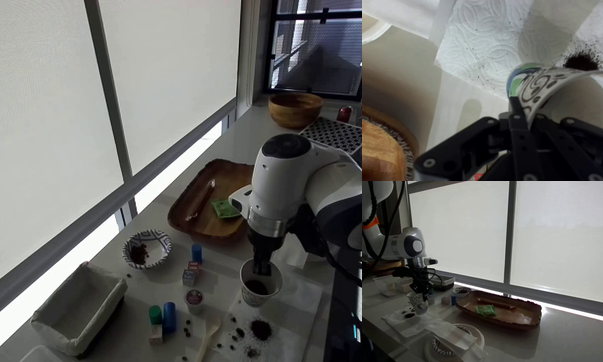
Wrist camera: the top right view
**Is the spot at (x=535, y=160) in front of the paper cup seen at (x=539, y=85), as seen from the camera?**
yes

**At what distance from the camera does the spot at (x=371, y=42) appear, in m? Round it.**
approximately 0.25 m

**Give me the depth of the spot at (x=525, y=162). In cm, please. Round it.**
approximately 8 cm

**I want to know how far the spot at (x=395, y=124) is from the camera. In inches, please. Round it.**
approximately 10 in

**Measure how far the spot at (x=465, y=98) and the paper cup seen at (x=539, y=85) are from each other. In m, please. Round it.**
approximately 0.15 m

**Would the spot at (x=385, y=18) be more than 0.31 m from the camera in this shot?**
no

